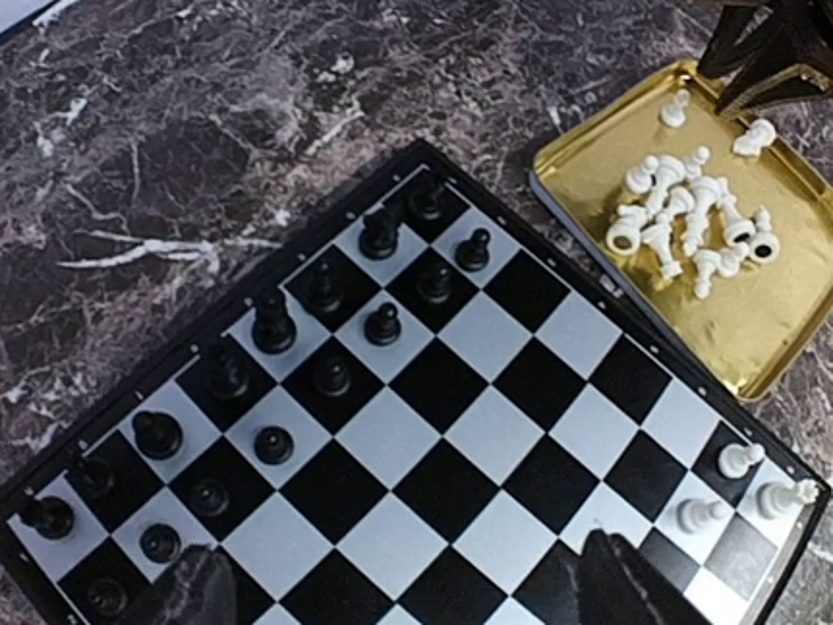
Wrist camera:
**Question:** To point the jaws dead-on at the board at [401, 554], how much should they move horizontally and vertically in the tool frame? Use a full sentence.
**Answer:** Move the gripper 0.1 cm to the right and 12.6 cm down.

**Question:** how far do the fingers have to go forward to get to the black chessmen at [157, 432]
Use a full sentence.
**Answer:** Depth-wise, along the approach, the black chessmen at [157, 432] lies in front of the fingers by 12.0 cm.

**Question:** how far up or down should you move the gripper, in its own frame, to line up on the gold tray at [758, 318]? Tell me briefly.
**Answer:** It's 9.2 cm down.

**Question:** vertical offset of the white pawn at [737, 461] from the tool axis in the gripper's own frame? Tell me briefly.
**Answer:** Move 11.7 cm down.

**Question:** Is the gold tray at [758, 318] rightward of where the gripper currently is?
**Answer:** Yes.

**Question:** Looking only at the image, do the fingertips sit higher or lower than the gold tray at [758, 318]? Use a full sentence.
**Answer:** The fingertips are lower in the image.

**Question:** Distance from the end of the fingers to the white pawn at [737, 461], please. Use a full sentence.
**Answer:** The straight-line distance between the gripper tips and the white pawn at [737, 461] is 23.4 cm.

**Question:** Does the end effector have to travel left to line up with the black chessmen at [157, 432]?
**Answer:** Yes.

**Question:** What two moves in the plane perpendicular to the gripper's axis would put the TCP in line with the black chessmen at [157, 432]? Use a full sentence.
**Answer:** The gripper should go 9.3 cm to the left and 8.2 cm down.

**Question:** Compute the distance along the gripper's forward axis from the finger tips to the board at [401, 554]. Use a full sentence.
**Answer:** Along the tool axis, the board sits beyond the tool tip by 10.1 cm.

